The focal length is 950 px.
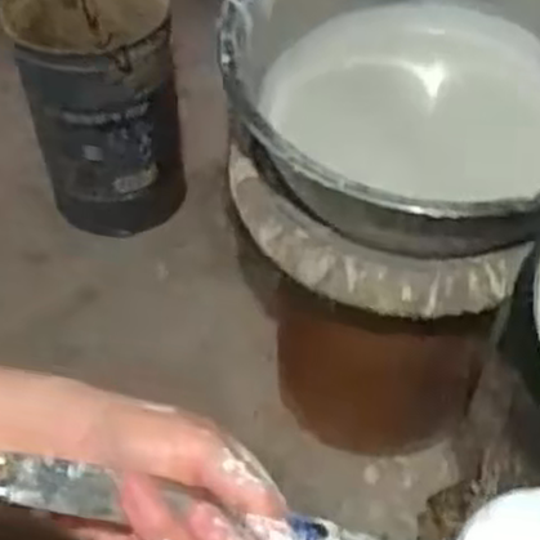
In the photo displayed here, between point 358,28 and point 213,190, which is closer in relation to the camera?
point 358,28

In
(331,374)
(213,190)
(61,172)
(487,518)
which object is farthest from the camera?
(213,190)

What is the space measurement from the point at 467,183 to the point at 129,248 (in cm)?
98.5

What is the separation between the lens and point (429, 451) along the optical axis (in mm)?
1616

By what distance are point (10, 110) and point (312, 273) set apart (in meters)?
1.299

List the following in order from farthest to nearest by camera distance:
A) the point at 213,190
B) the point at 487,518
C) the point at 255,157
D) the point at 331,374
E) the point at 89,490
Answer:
the point at 213,190 > the point at 331,374 > the point at 255,157 > the point at 487,518 > the point at 89,490

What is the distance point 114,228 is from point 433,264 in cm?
86.3

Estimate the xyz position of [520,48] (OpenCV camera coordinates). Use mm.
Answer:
(366, -323, 1391)

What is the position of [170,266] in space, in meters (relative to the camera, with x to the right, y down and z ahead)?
(-0.214, -0.007, 2.069)

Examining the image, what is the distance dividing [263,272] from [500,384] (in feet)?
1.908

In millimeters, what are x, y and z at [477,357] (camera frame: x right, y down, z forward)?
(302, 127, 1358)

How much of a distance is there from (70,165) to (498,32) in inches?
33.00

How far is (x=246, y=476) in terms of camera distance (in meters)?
0.398

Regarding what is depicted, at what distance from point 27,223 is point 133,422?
74.17 inches

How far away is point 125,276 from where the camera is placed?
2.085 meters

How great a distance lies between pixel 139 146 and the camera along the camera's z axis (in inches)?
70.20

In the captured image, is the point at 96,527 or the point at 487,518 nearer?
the point at 96,527

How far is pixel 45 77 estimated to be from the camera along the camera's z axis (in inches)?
68.12

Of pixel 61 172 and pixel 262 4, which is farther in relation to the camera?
pixel 61 172

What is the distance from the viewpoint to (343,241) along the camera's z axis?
1.200 m

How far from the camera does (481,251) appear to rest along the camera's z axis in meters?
1.180

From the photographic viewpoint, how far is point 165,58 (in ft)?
5.477

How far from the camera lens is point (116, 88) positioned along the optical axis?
171.3 centimetres
